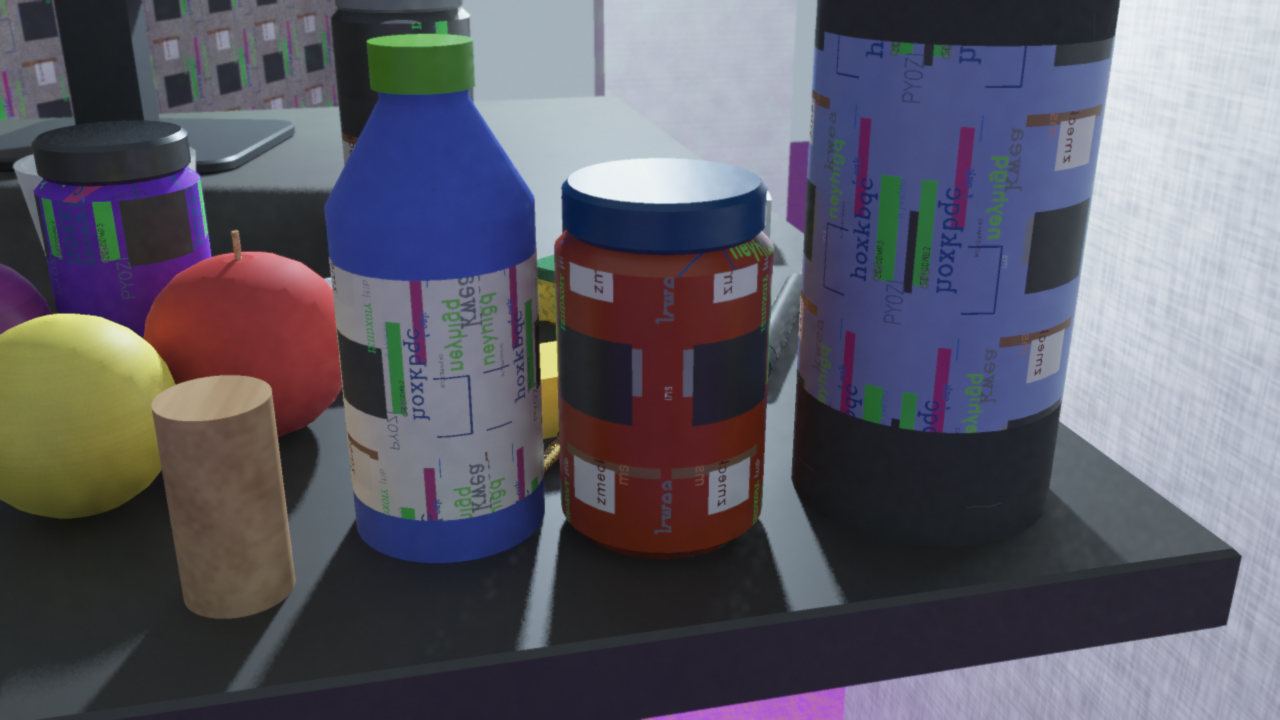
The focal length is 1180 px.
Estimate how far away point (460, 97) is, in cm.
33.8
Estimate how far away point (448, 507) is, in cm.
35.9
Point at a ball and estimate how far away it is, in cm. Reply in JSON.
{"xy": [77, 415], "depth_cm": 35.8}
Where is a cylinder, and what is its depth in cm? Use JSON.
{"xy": [225, 494], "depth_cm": 32.4}
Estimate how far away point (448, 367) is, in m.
0.342
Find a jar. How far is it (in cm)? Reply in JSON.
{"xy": [117, 215], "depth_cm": 44.2}
